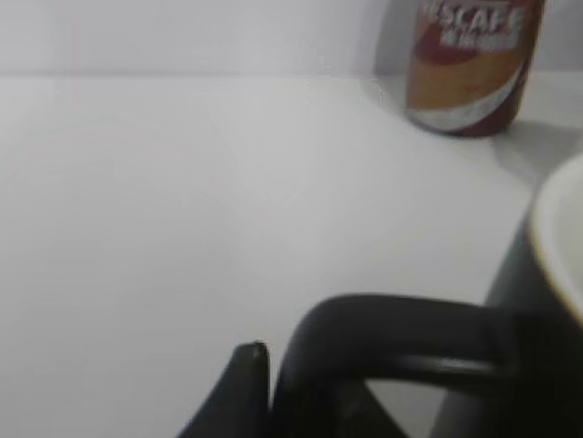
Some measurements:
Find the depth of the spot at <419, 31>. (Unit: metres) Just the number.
0.290

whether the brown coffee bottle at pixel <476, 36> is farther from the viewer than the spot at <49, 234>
Yes.

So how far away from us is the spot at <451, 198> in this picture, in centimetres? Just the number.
25.4

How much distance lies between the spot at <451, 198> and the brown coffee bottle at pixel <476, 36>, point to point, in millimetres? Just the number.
74

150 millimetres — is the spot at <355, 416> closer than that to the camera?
Yes.

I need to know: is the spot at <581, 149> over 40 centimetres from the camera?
No.

